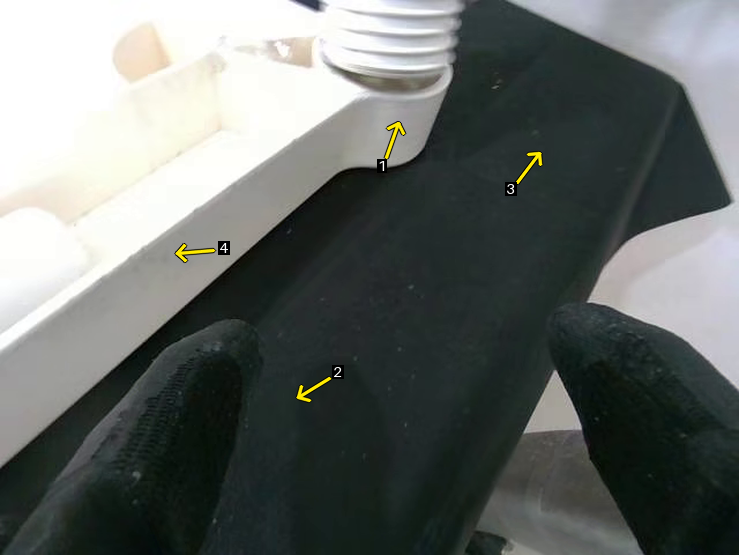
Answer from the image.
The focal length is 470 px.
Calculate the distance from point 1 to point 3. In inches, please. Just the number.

3.8

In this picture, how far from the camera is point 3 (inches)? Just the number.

10.3

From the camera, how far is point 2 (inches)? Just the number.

6.3

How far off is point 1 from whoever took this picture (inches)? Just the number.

8.3

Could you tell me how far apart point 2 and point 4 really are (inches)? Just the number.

2.4

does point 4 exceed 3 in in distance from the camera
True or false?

True.

